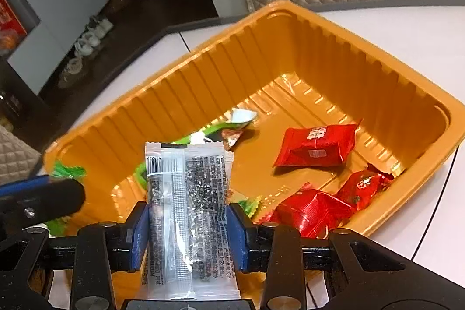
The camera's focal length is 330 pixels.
The red packet at [328, 146] measures 2.9 centimetres across.
The vector from the red packet at [328, 146] to the tray at [284, 62] has a length of 12.3 centimetres.
